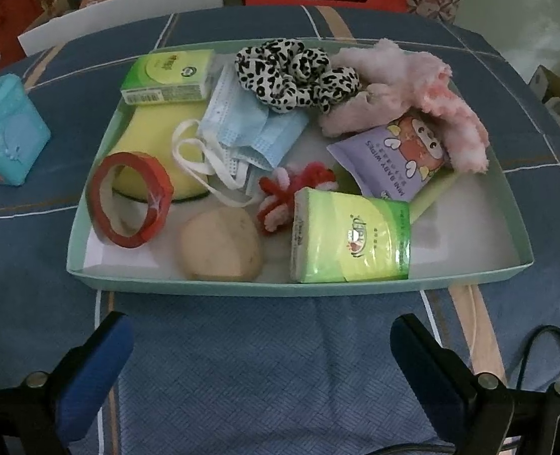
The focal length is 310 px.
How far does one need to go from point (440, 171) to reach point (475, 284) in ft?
0.289

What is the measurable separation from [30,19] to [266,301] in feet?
2.392

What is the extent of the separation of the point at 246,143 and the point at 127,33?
35.4cm

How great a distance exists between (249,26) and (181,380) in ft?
1.324

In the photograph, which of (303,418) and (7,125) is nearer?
(303,418)

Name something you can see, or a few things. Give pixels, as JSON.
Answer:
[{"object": "tray", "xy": [521, 266]}]

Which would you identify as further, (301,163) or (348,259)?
(301,163)

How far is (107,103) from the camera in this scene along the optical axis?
0.882 feet

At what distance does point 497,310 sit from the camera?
17.8 centimetres

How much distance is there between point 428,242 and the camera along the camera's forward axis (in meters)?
0.202

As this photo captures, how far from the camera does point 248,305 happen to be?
0.180 m

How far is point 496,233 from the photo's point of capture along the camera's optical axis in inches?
7.99

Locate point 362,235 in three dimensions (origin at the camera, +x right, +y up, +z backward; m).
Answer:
(0.044, -0.004, -0.161)

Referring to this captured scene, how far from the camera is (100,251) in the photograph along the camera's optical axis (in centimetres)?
18.8

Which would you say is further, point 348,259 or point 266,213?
point 266,213

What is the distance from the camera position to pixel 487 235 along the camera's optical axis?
203mm

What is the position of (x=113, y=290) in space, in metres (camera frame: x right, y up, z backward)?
(-0.105, -0.041, -0.173)

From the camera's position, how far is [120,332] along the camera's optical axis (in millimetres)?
88
